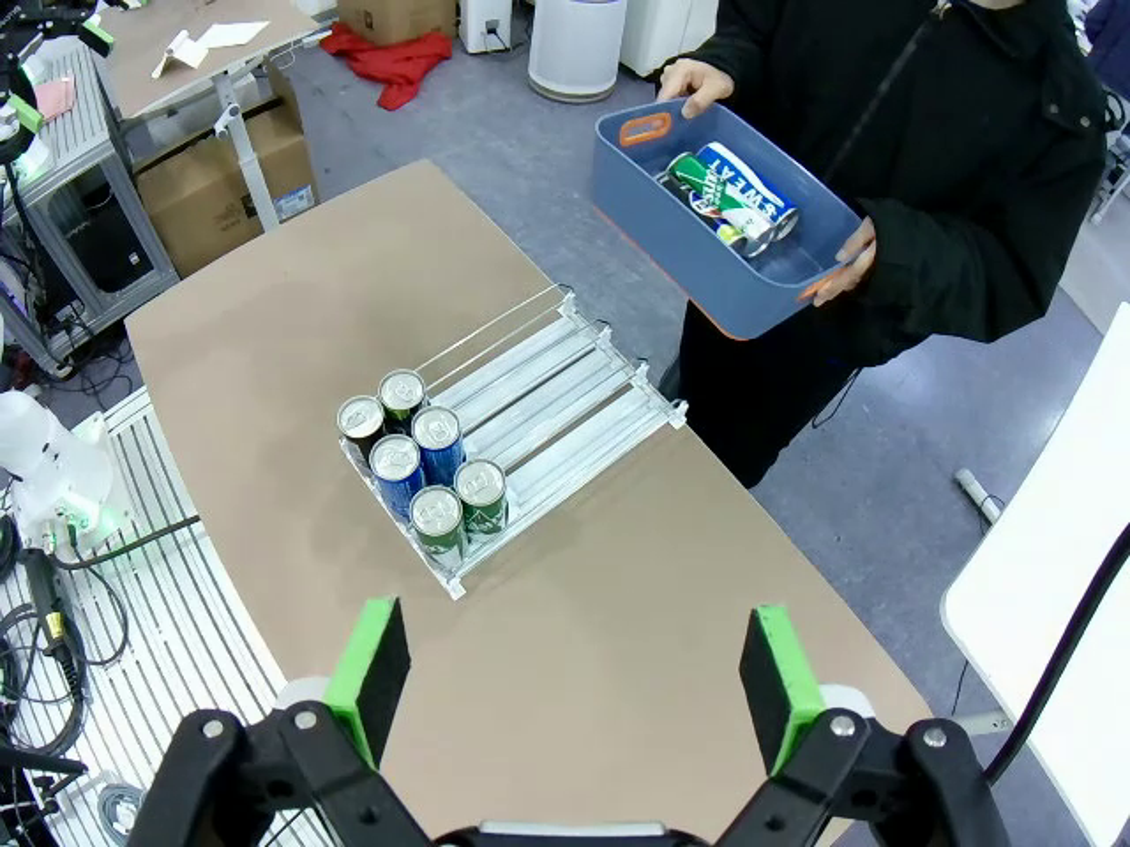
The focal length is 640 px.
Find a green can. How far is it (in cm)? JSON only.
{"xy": [481, 480], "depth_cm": 62.6}
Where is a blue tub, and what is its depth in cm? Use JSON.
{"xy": [747, 299], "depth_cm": 57.2}
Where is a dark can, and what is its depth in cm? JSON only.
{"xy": [394, 459], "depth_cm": 62.7}
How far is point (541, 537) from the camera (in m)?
0.750
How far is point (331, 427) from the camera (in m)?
0.792
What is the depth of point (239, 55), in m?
1.315
